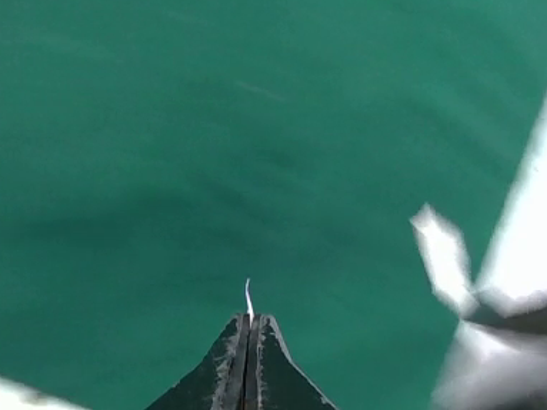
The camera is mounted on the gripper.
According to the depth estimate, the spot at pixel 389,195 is 362 mm from the camera.
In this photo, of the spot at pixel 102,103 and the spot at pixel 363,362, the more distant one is the spot at pixel 363,362.
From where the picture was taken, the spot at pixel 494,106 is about 418 mm away.
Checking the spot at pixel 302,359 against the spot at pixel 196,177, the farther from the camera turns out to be the spot at pixel 302,359.
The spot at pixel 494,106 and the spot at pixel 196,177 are 254 mm apart.
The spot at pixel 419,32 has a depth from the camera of 361 mm.
